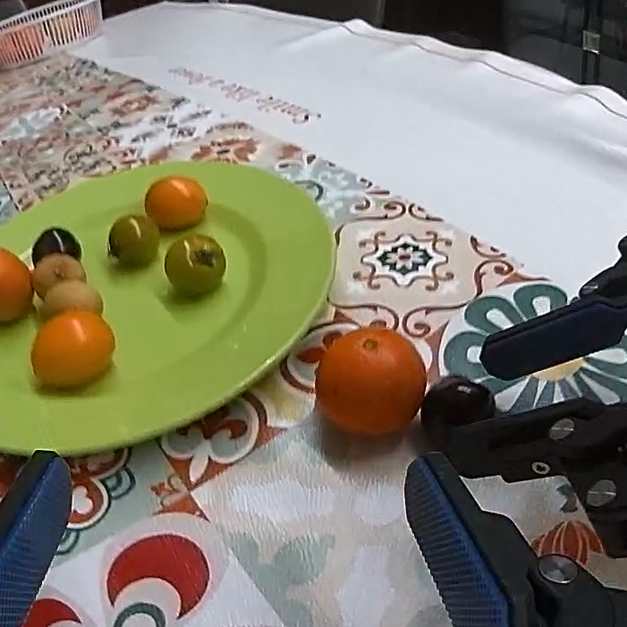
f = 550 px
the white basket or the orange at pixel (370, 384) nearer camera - the orange
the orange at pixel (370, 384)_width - 0.037 metres
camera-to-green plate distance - 0.233 metres
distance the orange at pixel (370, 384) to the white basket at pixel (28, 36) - 0.927 metres
